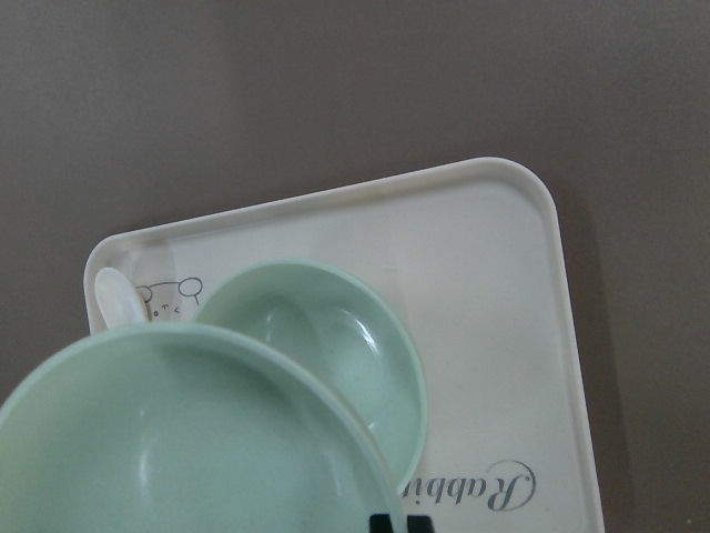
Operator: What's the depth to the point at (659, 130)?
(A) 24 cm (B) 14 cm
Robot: A
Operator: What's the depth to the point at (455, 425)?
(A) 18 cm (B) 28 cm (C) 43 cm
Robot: B
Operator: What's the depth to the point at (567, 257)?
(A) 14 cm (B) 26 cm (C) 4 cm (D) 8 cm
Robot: B
